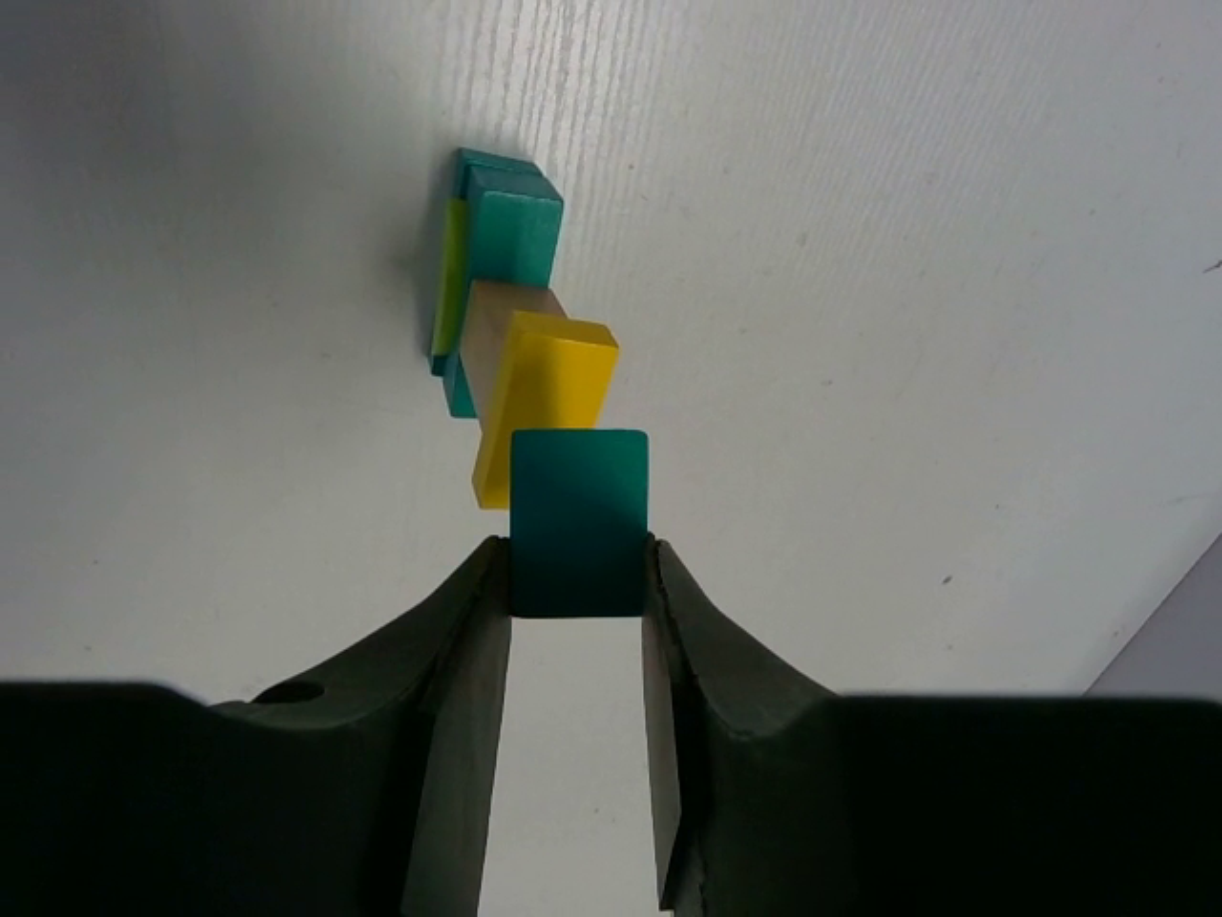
**Question:** Would the separate teal block at pixel x=579, y=482 go between two walls 1 centimeter apart? Return a boolean.
**Answer:** False

**Question:** What's the as-the-crow-flies distance from the yellow block at pixel x=558, y=362 to the separate teal block at pixel x=579, y=482?
**Answer:** 4.0 centimeters

**Question:** Need depth of the yellow block at pixel x=558, y=362 from the camera.
**Answer:** 17.3 centimeters

